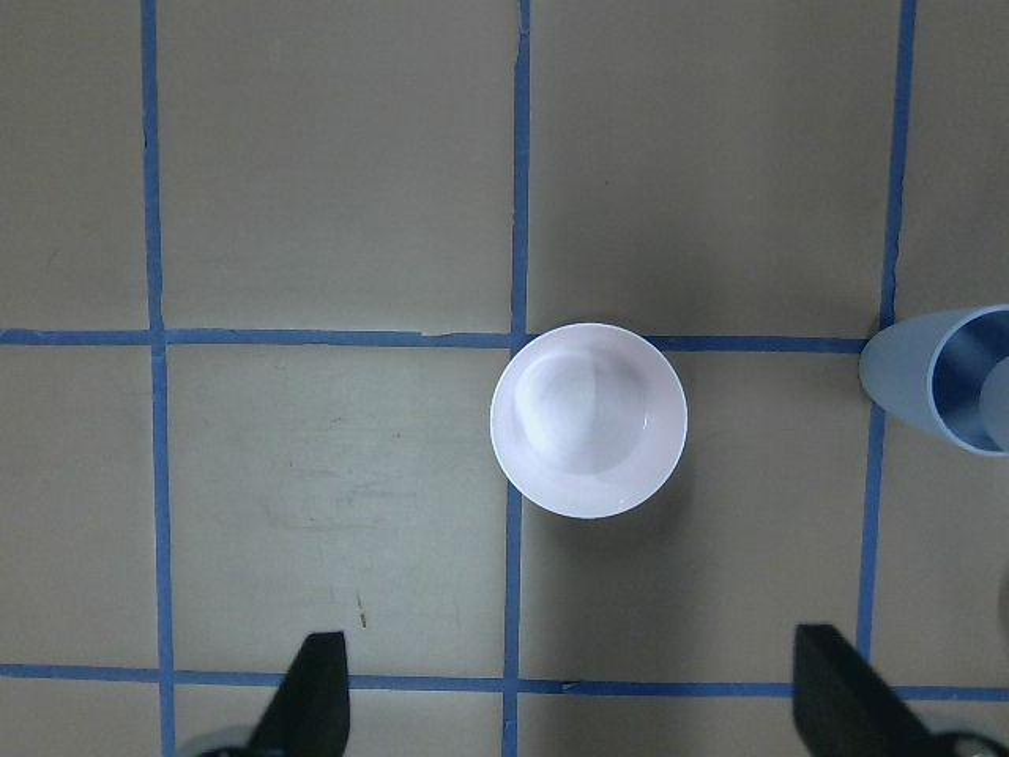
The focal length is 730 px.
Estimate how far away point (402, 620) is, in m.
0.50
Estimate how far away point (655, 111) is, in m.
0.47
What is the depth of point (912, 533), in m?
0.49
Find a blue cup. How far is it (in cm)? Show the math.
Location: (926, 366)
Endpoints: (934, 314), (934, 434)
Apparent size = 434 - 314 = 120 px
True size ≈ 6.8 cm
Distance = focal length * true size / apparent size = 730 * 6.8 / 120 = 41.4 cm
